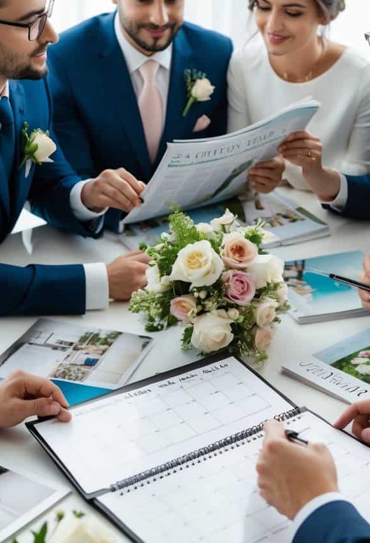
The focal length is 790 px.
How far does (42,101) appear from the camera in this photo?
215cm

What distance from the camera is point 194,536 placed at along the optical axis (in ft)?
3.67

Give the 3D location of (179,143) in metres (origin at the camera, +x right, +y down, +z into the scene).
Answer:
(-0.01, -0.31, 1.91)

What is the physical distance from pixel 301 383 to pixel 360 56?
138cm

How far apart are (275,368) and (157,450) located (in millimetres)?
373

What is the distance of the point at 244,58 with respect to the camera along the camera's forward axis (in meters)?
2.55

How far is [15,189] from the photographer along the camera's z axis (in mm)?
2029

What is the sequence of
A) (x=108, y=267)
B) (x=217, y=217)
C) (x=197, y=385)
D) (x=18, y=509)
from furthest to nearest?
(x=217, y=217) → (x=108, y=267) → (x=197, y=385) → (x=18, y=509)

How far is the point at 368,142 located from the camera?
252cm

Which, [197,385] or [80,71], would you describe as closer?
[197,385]

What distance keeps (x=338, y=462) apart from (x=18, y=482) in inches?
20.0

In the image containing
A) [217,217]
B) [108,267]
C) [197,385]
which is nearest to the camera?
[197,385]

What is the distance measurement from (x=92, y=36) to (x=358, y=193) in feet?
2.97

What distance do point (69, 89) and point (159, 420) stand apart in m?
1.27

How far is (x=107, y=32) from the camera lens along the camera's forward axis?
236 centimetres

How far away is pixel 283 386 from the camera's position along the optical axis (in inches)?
59.9

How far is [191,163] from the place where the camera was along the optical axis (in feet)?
6.57

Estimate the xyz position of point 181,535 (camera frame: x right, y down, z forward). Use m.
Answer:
(-0.01, 0.37, 1.12)

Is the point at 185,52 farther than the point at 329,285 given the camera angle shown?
Yes

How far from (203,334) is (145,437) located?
0.88 feet

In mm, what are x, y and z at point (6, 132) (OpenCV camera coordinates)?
(-438, -342, 1964)

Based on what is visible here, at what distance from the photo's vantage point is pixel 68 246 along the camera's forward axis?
2098mm

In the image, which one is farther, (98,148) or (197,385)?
(98,148)
